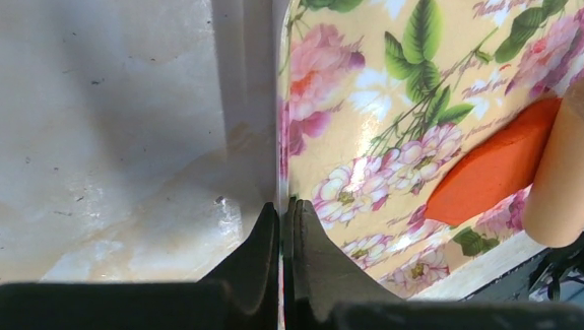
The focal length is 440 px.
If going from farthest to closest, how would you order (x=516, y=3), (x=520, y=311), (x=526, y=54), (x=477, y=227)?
(x=477, y=227) → (x=526, y=54) → (x=516, y=3) → (x=520, y=311)

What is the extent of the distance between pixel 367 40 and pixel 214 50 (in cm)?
4.3

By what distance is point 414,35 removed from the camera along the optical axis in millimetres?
129

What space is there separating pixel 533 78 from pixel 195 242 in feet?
0.497

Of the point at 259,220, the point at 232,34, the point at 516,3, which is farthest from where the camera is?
the point at 516,3

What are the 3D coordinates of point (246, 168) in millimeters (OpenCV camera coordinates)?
(-14, 1, 136)

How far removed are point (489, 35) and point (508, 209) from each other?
0.536 ft

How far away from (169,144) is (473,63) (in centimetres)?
10.8

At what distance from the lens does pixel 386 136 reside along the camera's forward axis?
0.156 metres

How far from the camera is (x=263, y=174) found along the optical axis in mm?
142

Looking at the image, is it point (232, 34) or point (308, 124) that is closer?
point (232, 34)

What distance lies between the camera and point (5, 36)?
0.079 meters

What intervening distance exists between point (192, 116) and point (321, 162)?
5.2cm

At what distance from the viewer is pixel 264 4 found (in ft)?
0.337

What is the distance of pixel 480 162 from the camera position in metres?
0.199

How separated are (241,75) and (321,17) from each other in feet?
0.082

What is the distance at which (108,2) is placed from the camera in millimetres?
84

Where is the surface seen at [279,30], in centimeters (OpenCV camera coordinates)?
(-0.3, -3.2, 10.3)

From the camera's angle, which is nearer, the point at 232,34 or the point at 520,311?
the point at 520,311

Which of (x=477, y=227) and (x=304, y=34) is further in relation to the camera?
(x=477, y=227)

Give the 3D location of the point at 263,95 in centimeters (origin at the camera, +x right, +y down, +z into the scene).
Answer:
(-0.8, -1.9, 12.1)

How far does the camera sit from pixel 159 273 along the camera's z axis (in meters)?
0.147

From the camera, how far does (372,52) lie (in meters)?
0.125
